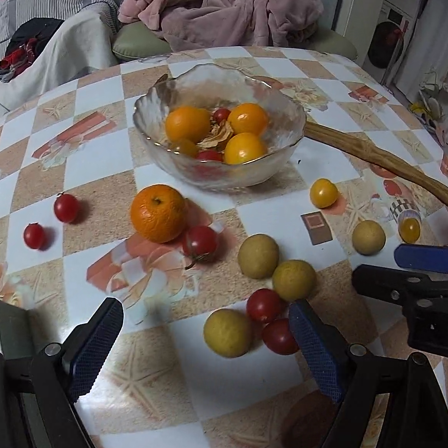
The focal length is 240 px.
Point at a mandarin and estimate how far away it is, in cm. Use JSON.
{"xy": [158, 213], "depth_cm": 13.6}
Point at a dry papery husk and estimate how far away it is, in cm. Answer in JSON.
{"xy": [216, 134], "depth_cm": 17.2}
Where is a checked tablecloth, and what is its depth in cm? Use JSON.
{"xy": [164, 357], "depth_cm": 12.5}
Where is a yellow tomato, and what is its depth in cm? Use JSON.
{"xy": [323, 192], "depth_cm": 15.8}
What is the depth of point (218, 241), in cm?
15.8
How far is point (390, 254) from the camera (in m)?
0.151
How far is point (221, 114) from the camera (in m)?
0.185
